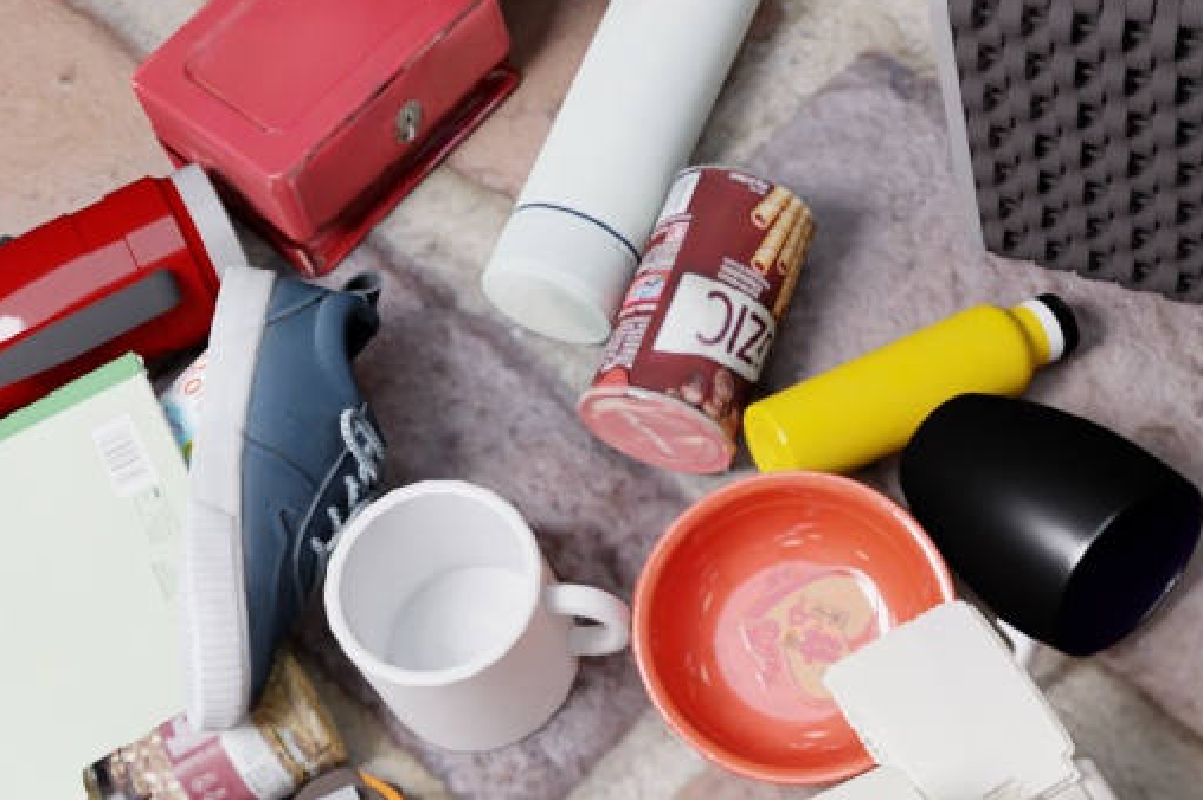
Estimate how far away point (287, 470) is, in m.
0.911
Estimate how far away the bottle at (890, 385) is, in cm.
93.0
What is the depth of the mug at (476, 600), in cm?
92.7
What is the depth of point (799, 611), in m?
0.880
